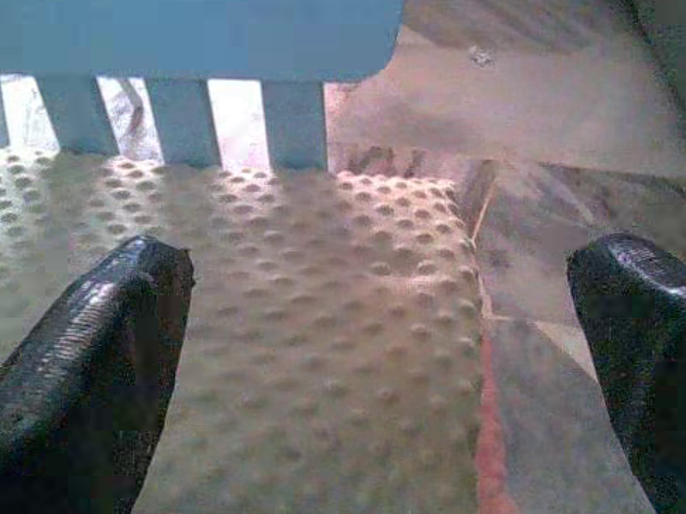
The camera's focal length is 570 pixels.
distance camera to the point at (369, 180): 42.9 centimeters
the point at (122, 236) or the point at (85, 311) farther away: the point at (122, 236)
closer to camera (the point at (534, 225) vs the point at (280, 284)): the point at (280, 284)
